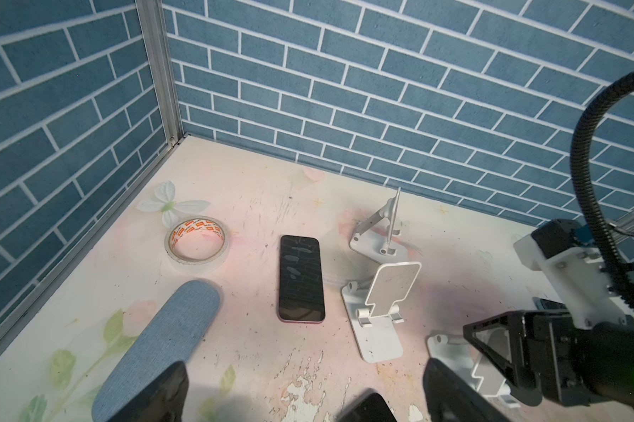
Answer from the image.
axial distance tip to the blue-grey fabric case at (156, 350)	4.9in.
lateral correction for the blue-grey fabric case at (156, 350)	Left.
fingertip distance (the tape roll at (197, 239))	14.1in.
